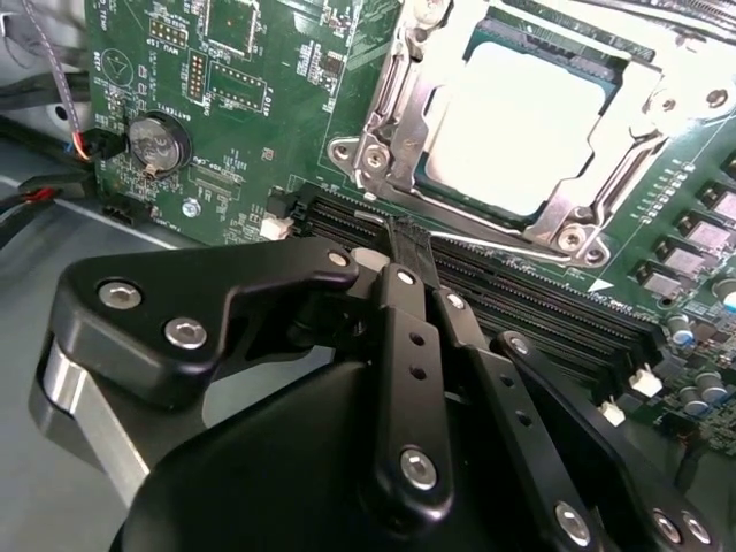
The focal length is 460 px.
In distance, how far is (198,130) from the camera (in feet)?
0.54

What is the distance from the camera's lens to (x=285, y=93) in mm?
149

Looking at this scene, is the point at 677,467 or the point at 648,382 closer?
the point at 648,382

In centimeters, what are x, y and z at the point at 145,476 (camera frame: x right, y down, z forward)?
(-3.0, 2.8, 6.2)

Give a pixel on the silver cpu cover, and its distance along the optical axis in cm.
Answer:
[398,127], 14.0 cm

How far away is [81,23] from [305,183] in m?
0.10

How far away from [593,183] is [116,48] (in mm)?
163

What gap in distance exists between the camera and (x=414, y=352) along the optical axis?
0.09m

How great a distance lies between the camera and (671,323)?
16.1 centimetres

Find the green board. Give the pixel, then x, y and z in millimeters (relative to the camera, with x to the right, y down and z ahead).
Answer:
(247,131), at (-42, -50, 160)

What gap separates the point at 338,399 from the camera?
0.269ft

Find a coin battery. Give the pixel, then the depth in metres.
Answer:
(155, 142), 0.164 metres

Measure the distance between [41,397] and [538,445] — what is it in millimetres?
88

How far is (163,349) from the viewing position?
2.74 inches

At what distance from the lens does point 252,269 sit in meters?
0.10

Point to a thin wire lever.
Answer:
[477,242]

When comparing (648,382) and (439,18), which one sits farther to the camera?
(648,382)

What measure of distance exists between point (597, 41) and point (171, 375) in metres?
0.13

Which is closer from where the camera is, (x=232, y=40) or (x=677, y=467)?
(x=232, y=40)

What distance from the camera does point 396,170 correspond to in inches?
5.80

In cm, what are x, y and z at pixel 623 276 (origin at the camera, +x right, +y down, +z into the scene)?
(9.0, 0.1, 15.7)
